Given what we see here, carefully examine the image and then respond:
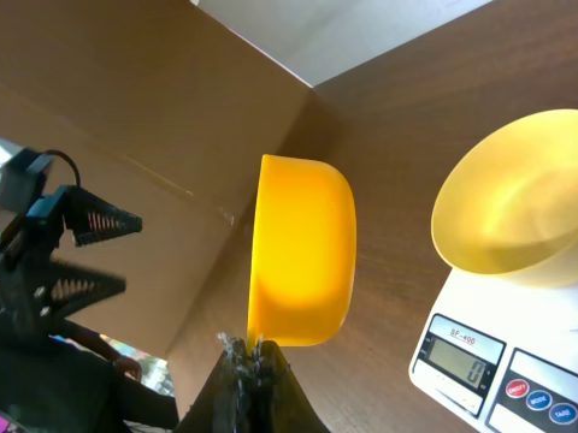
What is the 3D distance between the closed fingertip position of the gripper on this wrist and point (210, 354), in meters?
0.70

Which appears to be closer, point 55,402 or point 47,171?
point 47,171

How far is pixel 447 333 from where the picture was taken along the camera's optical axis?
1.061 feet

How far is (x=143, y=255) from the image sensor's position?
0.94 meters

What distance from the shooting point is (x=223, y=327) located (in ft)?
2.46

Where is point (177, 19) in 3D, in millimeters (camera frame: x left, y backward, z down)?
(275, -939, -485)

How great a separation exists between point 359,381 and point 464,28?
0.51m

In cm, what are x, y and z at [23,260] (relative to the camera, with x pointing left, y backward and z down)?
(20.3, -28.2, 3.4)

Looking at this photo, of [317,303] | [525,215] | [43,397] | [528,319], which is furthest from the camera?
[43,397]

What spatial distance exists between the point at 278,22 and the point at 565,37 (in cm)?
58.1

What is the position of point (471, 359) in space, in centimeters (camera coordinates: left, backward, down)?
(-13.4, -29.8, 10.5)

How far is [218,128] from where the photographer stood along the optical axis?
0.99 metres

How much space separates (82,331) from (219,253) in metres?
0.40

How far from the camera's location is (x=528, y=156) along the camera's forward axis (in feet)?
0.97

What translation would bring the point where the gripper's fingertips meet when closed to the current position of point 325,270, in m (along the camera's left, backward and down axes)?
(-0.018, -0.013, -0.020)

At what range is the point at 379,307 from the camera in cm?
43.2

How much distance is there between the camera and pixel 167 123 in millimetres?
943

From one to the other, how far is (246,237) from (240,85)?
399mm

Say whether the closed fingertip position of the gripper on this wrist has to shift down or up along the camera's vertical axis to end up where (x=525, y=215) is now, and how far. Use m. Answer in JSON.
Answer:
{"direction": "up", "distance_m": 0.035}

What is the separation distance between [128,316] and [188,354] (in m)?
0.22

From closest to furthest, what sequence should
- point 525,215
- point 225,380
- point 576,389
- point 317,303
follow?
point 225,380
point 317,303
point 576,389
point 525,215

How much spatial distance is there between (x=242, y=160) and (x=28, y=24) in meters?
0.57

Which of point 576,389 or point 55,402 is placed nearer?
point 576,389

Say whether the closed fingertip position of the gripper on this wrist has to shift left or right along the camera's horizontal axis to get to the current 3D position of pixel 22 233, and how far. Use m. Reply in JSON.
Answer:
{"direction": "left", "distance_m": 0.216}

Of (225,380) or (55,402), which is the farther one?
(55,402)

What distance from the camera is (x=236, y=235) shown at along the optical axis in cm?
97.3

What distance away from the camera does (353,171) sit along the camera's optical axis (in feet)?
2.08
